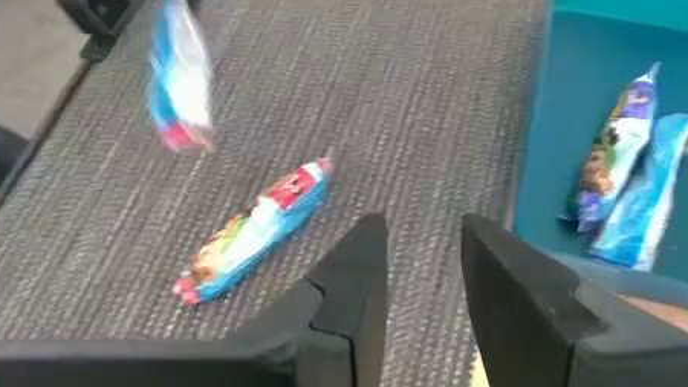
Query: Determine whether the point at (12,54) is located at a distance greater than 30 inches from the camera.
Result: Yep
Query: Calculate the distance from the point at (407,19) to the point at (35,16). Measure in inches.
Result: About 63.5 inches apart.
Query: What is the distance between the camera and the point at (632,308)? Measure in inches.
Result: Close to 2.6 inches.
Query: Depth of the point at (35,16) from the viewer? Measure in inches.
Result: I'd say 62.5 inches.
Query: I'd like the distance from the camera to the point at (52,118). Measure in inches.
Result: It's 16.2 inches away.
